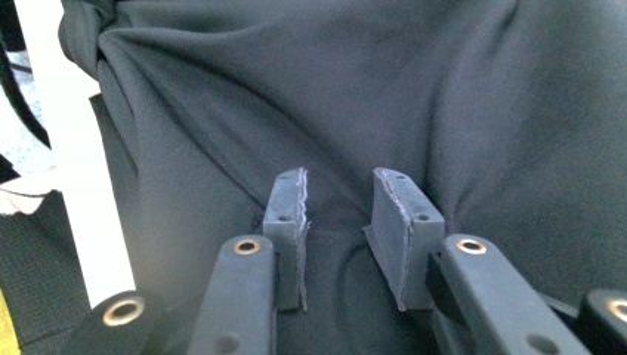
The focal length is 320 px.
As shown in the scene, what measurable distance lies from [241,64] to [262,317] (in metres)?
0.10

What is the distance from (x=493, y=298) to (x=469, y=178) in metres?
0.07

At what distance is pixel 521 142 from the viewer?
12.0 centimetres

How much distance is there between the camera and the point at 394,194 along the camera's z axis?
88 mm

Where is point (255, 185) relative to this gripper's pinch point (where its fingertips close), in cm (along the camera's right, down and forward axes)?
(-3.1, -0.3, 1.3)

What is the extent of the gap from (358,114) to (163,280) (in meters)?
0.09

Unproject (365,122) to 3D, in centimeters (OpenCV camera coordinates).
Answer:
(2.1, -2.2, 12.9)

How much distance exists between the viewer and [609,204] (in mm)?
99

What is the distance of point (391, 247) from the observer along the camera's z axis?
0.09 m

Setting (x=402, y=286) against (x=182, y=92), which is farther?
(x=182, y=92)

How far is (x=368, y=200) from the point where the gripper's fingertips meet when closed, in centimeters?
1.3

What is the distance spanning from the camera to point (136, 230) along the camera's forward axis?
0.407 ft

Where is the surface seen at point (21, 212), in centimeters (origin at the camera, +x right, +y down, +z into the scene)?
(-18.8, 2.3, 20.6)

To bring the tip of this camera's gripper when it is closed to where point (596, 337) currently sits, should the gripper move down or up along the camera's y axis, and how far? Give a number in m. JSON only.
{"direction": "down", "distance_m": 0.021}

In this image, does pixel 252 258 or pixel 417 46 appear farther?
pixel 417 46

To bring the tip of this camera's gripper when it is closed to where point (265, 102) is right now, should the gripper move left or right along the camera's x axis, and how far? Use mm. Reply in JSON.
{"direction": "left", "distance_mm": 29}

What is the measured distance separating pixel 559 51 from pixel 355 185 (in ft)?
0.33

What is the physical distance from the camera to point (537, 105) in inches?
4.92

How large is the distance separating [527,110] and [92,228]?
0.19 m

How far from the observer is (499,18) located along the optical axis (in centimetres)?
13.9

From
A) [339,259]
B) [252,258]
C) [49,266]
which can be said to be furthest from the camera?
[49,266]

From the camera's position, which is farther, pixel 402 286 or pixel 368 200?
pixel 368 200

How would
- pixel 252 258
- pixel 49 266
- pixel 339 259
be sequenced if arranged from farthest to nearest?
pixel 49 266 > pixel 339 259 > pixel 252 258

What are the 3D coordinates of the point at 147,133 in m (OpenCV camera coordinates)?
(-0.063, -0.017, 0.122)

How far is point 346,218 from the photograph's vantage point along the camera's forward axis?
0.391ft

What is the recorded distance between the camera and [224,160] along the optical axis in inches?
5.01

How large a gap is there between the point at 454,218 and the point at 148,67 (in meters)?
0.13
